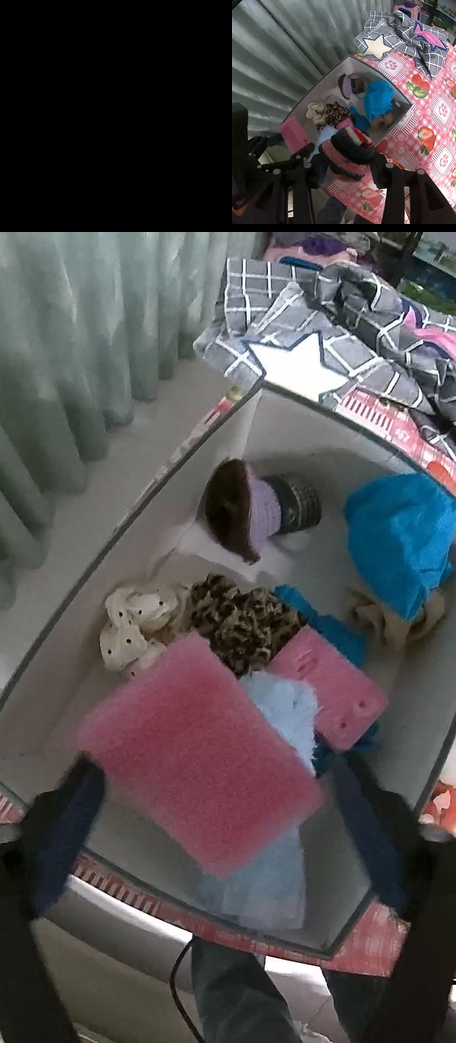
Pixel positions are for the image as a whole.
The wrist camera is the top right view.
is the star at (377, 46) closer than 10 cm to the camera

no

What's the distance from my viewpoint to the box at (401, 115) in cm? A rough figure will do. Leave out the unit.

20

How far from the box at (401, 115) is the star at (377, 46) in cm? A rough figure will do. Leave out the unit.

28

